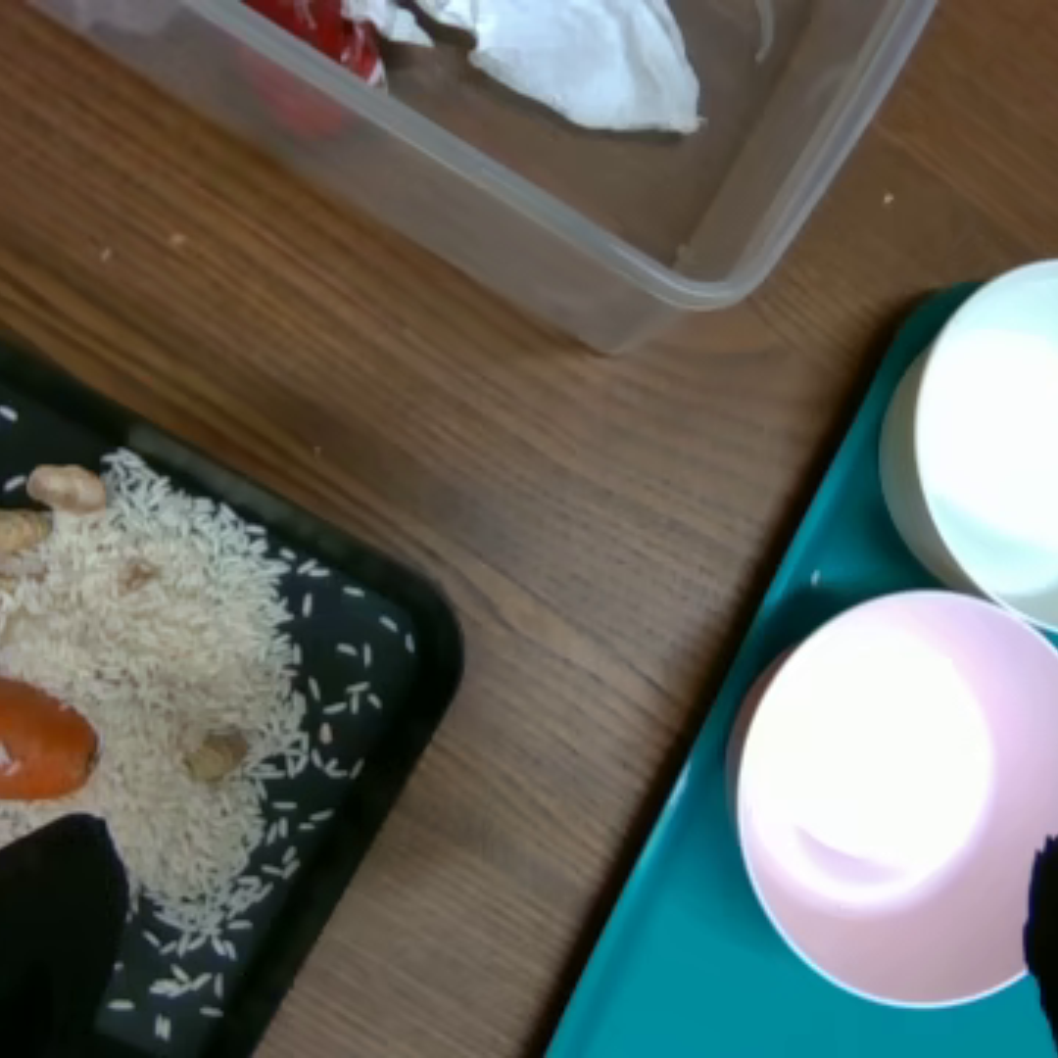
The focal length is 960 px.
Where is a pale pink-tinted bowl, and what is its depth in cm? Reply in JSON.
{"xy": [918, 759], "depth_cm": 32.4}
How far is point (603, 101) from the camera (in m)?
0.319
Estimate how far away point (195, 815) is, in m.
0.278
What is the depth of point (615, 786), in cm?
31.1
